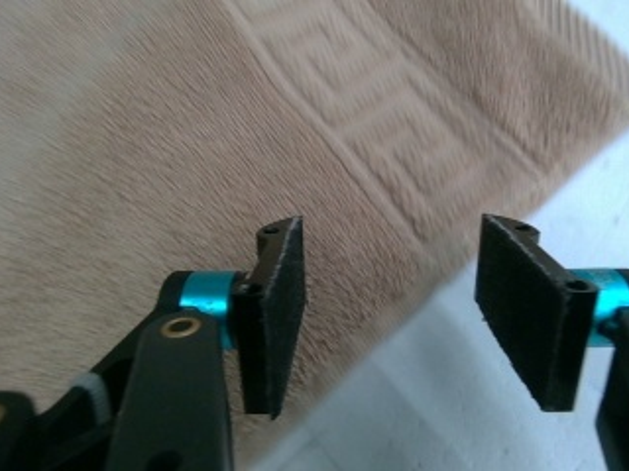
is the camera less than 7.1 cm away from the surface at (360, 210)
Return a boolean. false
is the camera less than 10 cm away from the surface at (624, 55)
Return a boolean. false
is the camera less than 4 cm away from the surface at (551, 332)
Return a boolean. false
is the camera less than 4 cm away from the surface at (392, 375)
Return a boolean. false
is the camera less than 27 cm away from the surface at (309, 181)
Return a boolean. true
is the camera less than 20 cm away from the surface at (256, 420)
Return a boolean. true
